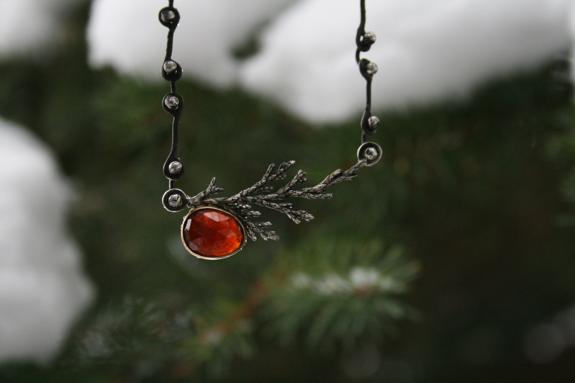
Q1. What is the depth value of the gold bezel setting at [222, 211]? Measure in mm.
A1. 120 mm

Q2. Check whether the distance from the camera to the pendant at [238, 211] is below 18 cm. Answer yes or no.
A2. yes

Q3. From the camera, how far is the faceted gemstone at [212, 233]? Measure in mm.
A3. 119 mm

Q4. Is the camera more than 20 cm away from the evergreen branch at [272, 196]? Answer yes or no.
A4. no

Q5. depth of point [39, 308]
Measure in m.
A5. 0.161 m

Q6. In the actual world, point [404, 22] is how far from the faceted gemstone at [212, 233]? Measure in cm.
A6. 6.5 cm

